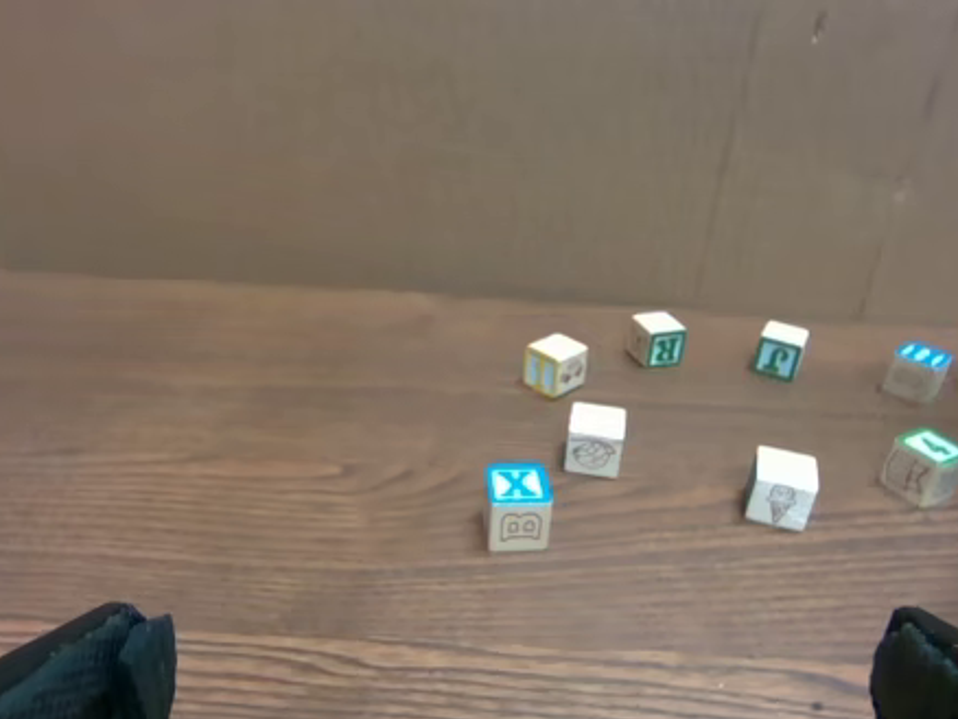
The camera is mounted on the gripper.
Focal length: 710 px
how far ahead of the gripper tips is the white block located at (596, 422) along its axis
27.9 centimetres
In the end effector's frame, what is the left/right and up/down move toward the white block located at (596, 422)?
right 5.4 centimetres and down 11.6 centimetres
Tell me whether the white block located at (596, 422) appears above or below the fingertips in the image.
above
